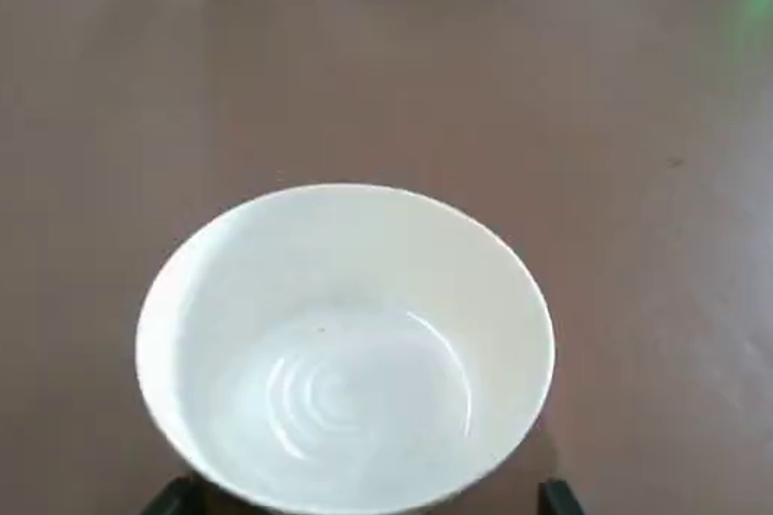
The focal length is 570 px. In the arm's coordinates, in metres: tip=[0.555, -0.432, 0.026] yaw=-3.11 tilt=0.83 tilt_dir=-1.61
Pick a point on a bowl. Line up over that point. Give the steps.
Bowl: pixel (345, 345)
Where the gripper would land: (373, 500)
Offset right in the picture ≈ -0.011 m
Offset up in the picture ≈ 0.053 m
Picture right, in the arm's axes = (cos(yaw), sin(yaw)) = (cos(-3.11), sin(-3.11)) = (-1.000, -0.032)
Picture up, in the arm's axes = (-sin(yaw), cos(yaw)) = (0.032, -1.000)
Move = offset right * picture right + offset up * picture up = -0.011 * (-1.000, -0.032) + 0.053 * (0.032, -1.000) = (0.013, -0.053) m
New position = tip + move = (0.555, -0.432) + (0.013, -0.053) = (0.568, -0.485) m
Length of the move = sqrt(0.013^2 + (-0.053)^2) = 0.055 m
Lined up to begin with (within 0.02 m)? 0.055 >= 0.02, so no
